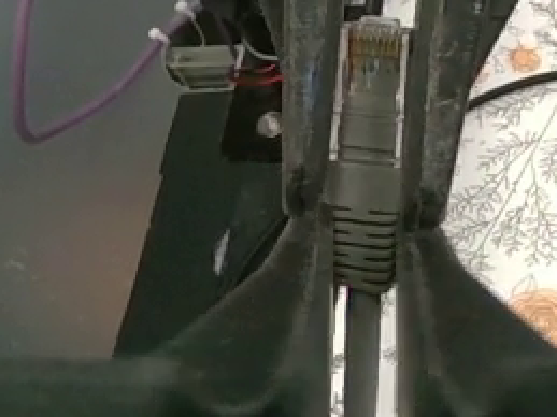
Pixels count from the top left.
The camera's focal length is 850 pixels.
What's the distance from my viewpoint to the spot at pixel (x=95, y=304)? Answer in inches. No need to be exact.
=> Estimated at 21 inches.
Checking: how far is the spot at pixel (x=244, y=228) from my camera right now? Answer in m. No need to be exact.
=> About 0.53 metres from the camera.
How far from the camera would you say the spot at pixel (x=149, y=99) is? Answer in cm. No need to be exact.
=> Close to 61 centimetres.
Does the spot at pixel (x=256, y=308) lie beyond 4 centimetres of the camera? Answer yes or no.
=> yes
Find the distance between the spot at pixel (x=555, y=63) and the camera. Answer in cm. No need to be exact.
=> Its depth is about 51 centimetres.
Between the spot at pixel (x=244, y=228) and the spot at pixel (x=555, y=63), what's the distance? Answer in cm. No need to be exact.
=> Approximately 22 centimetres.
